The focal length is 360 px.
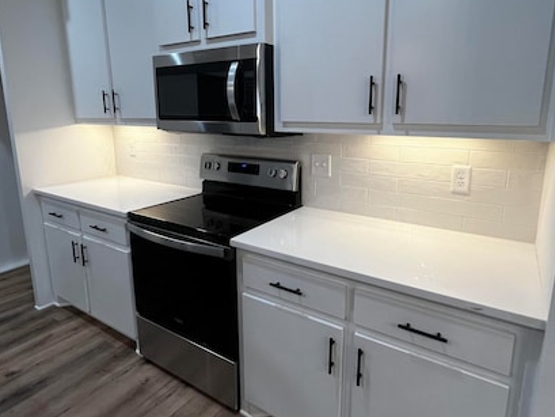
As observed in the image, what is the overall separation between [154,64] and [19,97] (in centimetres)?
113

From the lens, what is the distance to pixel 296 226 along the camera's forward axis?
171 centimetres

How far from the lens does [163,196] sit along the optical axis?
7.81ft

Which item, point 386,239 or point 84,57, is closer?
point 386,239

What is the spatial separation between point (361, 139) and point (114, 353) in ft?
6.39

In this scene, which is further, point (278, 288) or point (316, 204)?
point (316, 204)

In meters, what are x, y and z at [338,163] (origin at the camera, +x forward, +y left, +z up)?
(1.84, -0.32, 0.24)

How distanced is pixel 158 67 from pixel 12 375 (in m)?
1.91

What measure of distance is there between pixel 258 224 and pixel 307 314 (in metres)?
0.49

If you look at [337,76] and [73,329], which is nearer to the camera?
[337,76]

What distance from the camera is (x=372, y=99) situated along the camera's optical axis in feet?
4.50

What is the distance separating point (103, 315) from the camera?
2.42m

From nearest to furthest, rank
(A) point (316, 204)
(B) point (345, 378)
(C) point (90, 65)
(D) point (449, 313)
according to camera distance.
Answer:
(D) point (449, 313)
(B) point (345, 378)
(A) point (316, 204)
(C) point (90, 65)

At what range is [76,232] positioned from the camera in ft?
7.83

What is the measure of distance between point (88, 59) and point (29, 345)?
191 cm

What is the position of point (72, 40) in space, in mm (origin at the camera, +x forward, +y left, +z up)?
(2509, 1443, 1200)

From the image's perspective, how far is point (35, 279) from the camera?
2.77 metres

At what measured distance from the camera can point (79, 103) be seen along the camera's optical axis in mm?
2635

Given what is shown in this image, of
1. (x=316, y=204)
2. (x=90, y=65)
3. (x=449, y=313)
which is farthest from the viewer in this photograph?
(x=90, y=65)

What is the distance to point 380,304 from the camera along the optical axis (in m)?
1.25

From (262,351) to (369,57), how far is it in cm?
129

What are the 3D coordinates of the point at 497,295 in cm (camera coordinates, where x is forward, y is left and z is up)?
(108, -65, -25)

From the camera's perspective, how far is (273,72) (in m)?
1.61
